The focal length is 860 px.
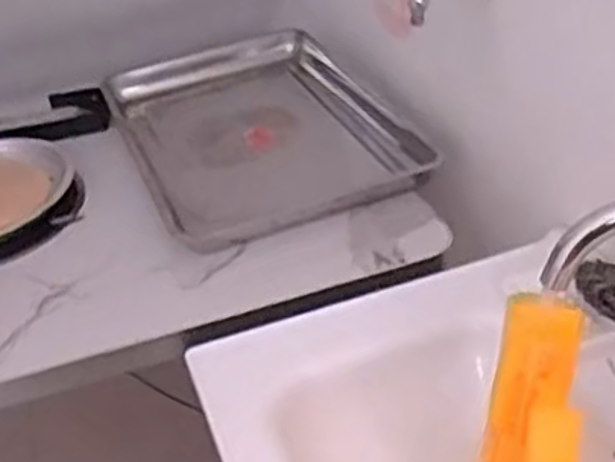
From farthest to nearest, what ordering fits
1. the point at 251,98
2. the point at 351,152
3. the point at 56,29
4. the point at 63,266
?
the point at 56,29 → the point at 251,98 → the point at 351,152 → the point at 63,266

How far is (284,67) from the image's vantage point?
1563 millimetres

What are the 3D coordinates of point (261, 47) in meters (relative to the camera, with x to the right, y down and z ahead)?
(-0.087, -0.348, 1.642)

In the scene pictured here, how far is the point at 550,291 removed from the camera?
2.287ft

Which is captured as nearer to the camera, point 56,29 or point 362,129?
point 362,129

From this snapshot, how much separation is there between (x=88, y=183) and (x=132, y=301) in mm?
292

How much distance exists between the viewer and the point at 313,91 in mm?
1481

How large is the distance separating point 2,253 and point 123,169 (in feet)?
0.72

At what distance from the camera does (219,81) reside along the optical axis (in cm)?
157.0

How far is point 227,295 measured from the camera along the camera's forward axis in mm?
1048

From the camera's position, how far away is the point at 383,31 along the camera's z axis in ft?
4.44

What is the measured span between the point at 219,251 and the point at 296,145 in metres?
0.29

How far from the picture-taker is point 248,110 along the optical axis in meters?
1.47

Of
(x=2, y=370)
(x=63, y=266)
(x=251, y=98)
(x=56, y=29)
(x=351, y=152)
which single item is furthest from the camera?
(x=56, y=29)

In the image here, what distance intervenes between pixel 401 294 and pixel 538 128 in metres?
0.32

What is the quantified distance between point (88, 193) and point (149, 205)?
0.378 feet

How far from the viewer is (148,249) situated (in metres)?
1.13

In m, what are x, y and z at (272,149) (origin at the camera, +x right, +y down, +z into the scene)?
(-0.055, -0.127, 1.349)

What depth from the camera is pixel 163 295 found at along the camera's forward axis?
41.15 inches

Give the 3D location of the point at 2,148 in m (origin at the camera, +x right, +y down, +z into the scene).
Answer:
(-0.490, -0.133, 1.374)

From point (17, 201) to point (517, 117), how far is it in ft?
2.32

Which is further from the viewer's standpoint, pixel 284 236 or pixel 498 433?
pixel 284 236

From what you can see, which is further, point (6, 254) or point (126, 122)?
point (126, 122)
